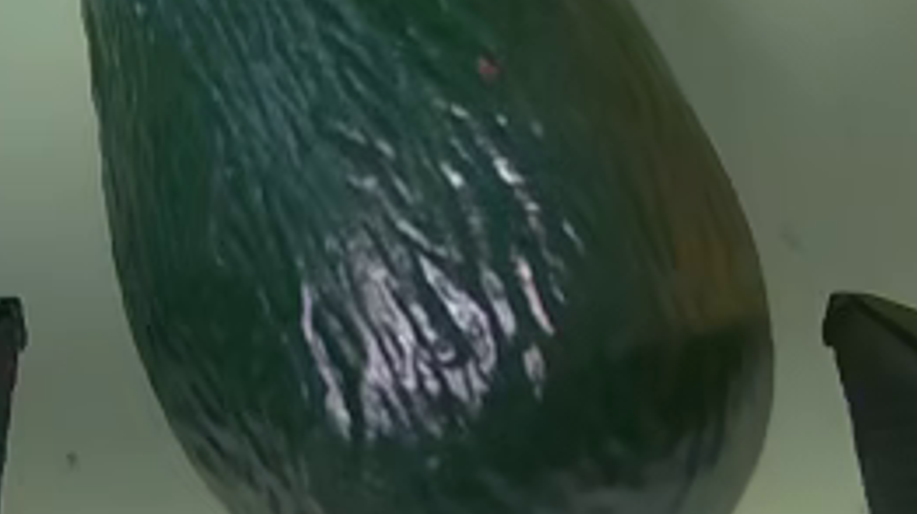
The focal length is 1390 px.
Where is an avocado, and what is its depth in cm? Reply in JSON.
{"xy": [407, 316], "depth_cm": 11.8}
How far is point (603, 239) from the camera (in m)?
0.119
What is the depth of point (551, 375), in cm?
11.8
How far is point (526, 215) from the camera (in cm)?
11.7
